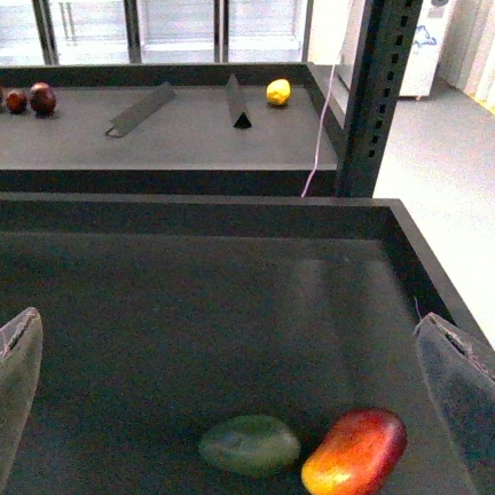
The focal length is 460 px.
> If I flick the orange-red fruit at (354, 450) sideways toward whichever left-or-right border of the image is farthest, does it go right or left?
left
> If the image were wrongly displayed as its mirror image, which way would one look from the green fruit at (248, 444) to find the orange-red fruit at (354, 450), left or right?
left
